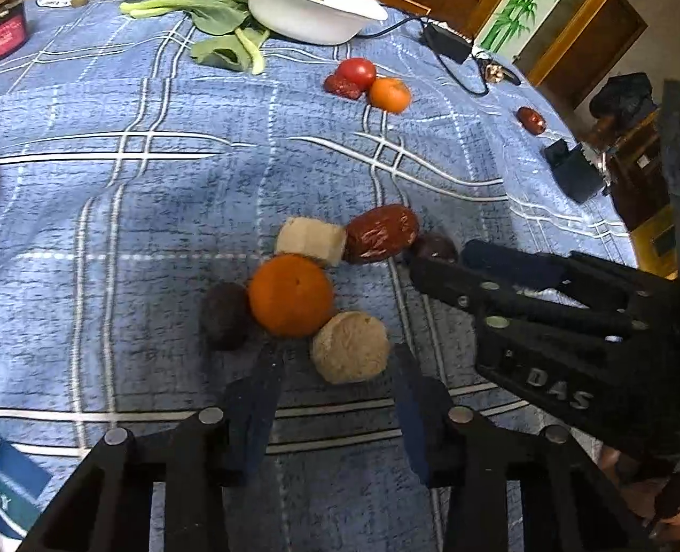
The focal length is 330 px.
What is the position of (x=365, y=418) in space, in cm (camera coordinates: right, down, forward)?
(1.1, 6.2, 13.3)

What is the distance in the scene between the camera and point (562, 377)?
7.1 centimetres

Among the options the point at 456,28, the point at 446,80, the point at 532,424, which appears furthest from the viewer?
the point at 456,28

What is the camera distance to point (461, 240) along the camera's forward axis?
201 mm

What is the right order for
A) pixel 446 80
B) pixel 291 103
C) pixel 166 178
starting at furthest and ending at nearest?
1. pixel 446 80
2. pixel 291 103
3. pixel 166 178

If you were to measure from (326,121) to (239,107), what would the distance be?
5.8 centimetres

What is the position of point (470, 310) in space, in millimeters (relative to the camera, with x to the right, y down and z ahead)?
(51, 14, 121)

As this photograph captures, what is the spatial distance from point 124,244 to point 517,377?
0.16 metres

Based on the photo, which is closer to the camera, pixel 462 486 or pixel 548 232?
pixel 462 486

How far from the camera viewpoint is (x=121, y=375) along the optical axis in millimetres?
105

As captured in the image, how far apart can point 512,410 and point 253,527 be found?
0.14m

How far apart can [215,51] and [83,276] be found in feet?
0.56

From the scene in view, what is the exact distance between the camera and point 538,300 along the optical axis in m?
0.10

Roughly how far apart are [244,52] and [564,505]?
1.011 ft

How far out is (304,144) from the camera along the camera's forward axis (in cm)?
16.6

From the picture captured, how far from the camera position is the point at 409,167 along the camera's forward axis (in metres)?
0.21

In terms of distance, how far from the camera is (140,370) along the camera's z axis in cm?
10.9

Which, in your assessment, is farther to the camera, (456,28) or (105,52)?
(456,28)

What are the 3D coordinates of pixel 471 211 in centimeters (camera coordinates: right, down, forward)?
(9.4, -4.6, 21.8)

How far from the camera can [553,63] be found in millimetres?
658

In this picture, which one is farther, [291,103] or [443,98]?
[443,98]

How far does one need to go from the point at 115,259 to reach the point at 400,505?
0.17m

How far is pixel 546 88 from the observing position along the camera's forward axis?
3.18 m
